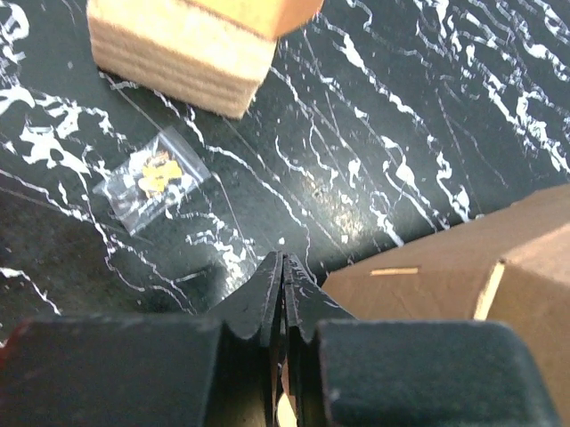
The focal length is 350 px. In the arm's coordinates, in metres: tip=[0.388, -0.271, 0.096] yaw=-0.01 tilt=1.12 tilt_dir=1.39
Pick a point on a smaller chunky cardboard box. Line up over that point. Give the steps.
Smaller chunky cardboard box: at (497, 267)
Where the gripper would land: (239, 272)
Error right in the image ≈ 0.047 m
Error up in the image ≈ -0.006 m
Image right, in the arm's axes = (cos(yaw), sin(yaw)) = (cos(-0.01), sin(-0.01)) = (1.000, -0.010)
Image up, in the arm's axes = (-sin(yaw), cos(yaw)) = (0.010, 1.000)
Move = error right * image right + error up * image up = 0.047 * (1.000, -0.010) + (-0.006) * (0.010, 1.000) = (0.047, -0.006) m
Target = tip + move = (0.388, -0.271) + (0.047, -0.006) = (0.435, -0.277) m
Length of the move = sqrt(0.047^2 + (-0.006)^2) = 0.047 m
Already lined up (within 0.02 m)? 0.047 >= 0.02, so no
